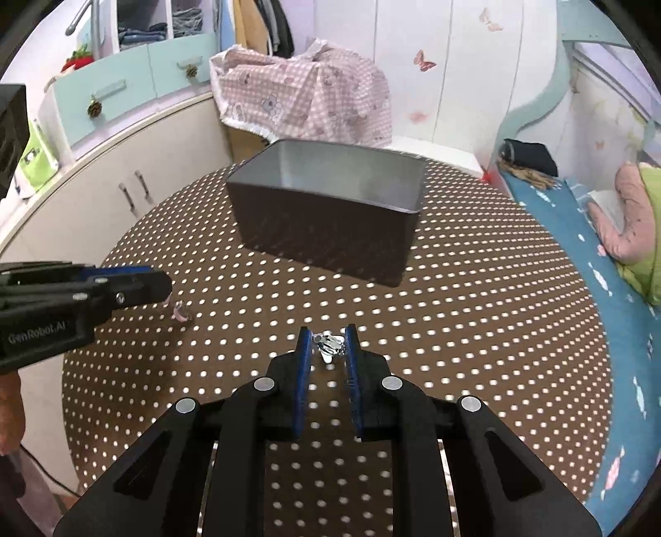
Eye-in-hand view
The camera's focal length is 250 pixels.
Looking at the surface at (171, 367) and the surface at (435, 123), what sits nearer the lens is the surface at (171, 367).
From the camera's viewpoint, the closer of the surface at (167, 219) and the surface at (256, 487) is the surface at (256, 487).
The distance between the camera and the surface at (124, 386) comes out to 14 cm.
